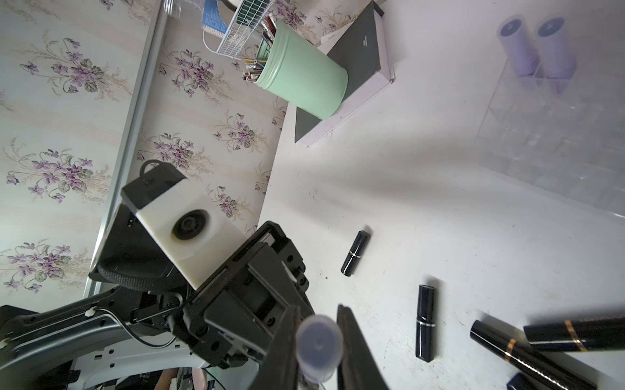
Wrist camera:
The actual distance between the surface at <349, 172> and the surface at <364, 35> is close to 24.6 centimeters.
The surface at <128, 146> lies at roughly 57.2 centimeters from the camera.
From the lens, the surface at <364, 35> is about 42.1 centimeters away.
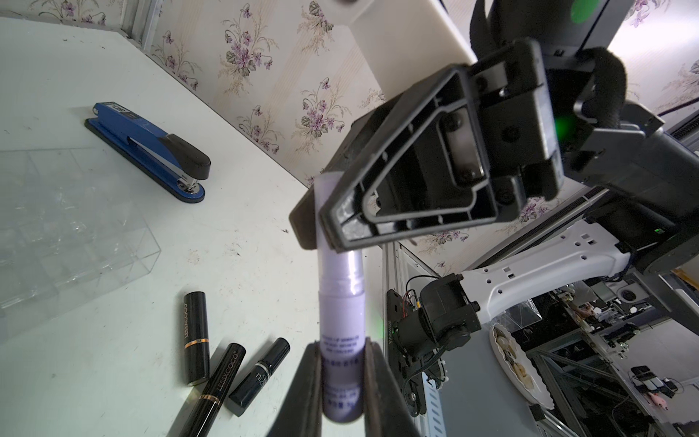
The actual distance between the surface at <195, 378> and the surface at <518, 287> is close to 40.0 centimeters.
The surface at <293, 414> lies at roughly 6.1 centimeters from the camera.
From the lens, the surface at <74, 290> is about 20.9 centimeters away.
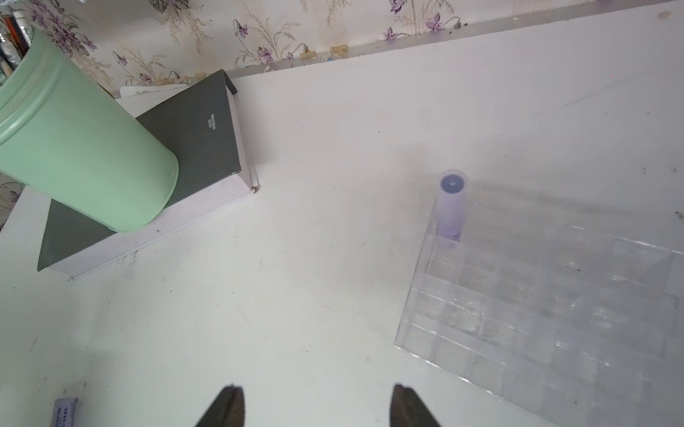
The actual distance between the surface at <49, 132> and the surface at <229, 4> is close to 29.4 centimeters.
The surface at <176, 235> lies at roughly 36.6 centimeters from the camera.
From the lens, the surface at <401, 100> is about 37.2 centimeters away.
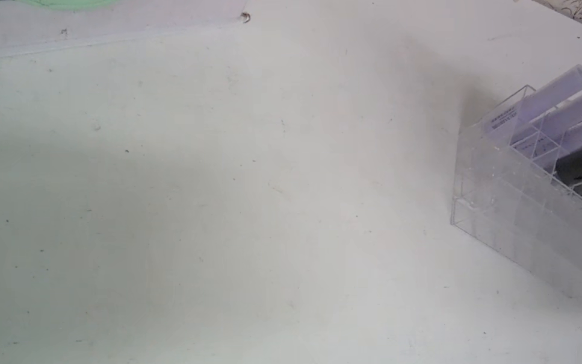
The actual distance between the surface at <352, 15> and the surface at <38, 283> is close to 31.5 centimeters.
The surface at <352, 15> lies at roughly 37.4 centimeters from the camera.
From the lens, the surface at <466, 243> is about 33.2 centimeters away.
